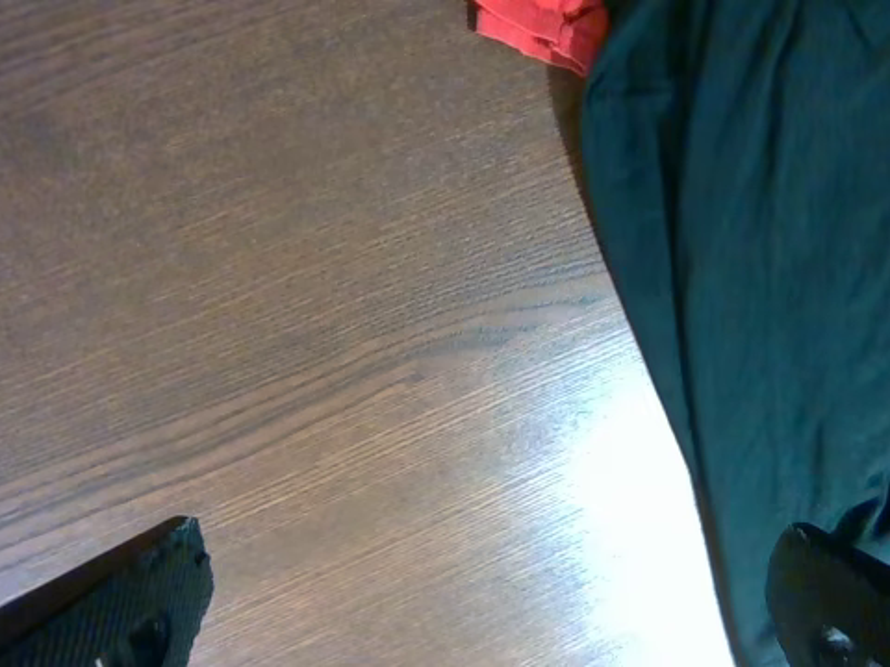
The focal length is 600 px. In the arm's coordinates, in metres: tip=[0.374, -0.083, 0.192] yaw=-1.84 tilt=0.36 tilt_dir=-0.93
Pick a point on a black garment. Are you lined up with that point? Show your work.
Black garment: pixel (870, 414)
Spot straight below the gripper: (394, 345)
Offset right in the image ~ 0.263 m
Offset up in the image ~ -0.045 m
Image right, in the arm's axes = (cos(yaw), sin(yaw)) = (cos(-1.84), sin(-1.84)) = (-0.266, -0.964)
Image up, in the arm's axes = (-sin(yaw), cos(yaw)) = (0.964, -0.266)
Move = offset right * image right + offset up * image up = 0.263 * (-0.266, -0.964) + (-0.045) * (0.964, -0.266) = (-0.113, -0.242) m
New position = tip + move = (0.374, -0.083) + (-0.113, -0.242) = (0.261, -0.325) m
Length of the move = sqrt((-0.113)**2 + (-0.242)**2) = 0.267 m
Lined up (within 0.02 m)? 0.267 >= 0.02, so no
